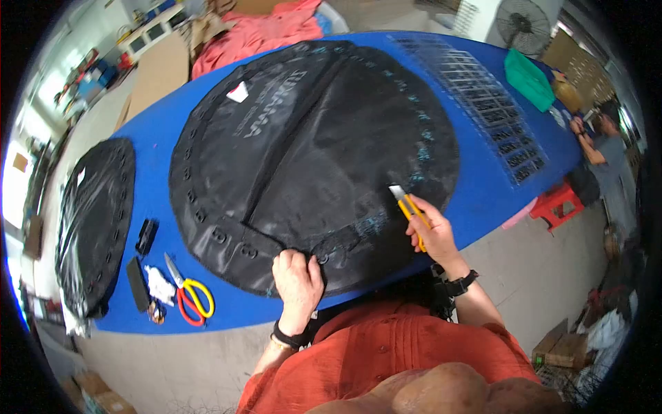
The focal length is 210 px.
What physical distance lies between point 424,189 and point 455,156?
14.8 centimetres

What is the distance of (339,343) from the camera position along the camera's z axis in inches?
10.25

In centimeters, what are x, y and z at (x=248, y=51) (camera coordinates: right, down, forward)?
(-51.7, -97.0, 104.5)

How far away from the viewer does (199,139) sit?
0.55 m

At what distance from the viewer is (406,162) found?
1.667 ft

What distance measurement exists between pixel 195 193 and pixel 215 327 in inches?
13.65

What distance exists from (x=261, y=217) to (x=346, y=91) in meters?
0.45

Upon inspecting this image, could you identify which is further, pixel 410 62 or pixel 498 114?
pixel 410 62

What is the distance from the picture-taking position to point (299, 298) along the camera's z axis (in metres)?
0.36

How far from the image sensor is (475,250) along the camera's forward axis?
3.717 ft

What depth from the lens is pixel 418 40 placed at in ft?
2.37

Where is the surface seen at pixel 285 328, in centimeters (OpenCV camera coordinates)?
(-8.5, 24.5, 35.4)

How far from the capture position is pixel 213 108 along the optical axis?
59.9cm

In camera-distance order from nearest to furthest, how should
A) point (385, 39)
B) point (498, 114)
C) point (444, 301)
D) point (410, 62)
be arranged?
point (444, 301) < point (498, 114) < point (410, 62) < point (385, 39)

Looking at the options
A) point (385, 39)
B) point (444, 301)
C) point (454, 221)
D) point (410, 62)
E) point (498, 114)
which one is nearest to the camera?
point (444, 301)

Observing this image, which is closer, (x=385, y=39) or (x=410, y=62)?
(x=410, y=62)

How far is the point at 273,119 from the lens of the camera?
551 mm

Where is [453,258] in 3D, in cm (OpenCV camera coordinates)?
(25.0, 11.4, 36.0)

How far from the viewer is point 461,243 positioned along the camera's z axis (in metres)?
0.44

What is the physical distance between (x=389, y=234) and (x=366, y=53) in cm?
68.0

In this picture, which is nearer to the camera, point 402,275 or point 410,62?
point 402,275

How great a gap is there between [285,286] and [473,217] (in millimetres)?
480

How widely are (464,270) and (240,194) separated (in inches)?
20.84
